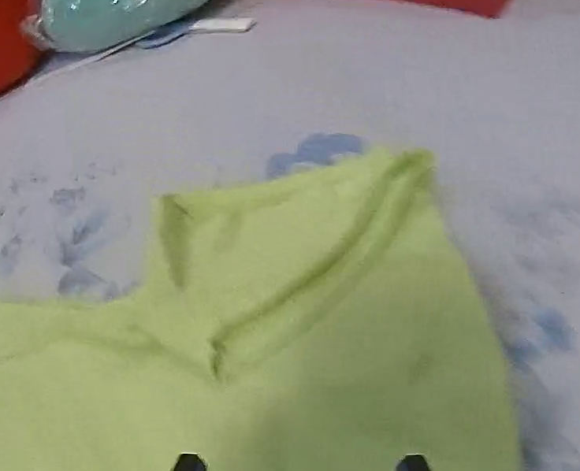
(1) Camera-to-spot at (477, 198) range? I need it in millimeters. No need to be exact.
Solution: 251 millimeters
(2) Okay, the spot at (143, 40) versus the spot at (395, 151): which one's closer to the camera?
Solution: The spot at (395, 151)
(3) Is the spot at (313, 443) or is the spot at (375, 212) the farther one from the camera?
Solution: The spot at (375, 212)
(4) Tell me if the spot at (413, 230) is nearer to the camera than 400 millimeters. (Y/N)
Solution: Y
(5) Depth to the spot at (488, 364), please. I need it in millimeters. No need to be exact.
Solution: 192 millimeters
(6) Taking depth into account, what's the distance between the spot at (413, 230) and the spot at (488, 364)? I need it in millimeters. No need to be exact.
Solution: 81 millimeters
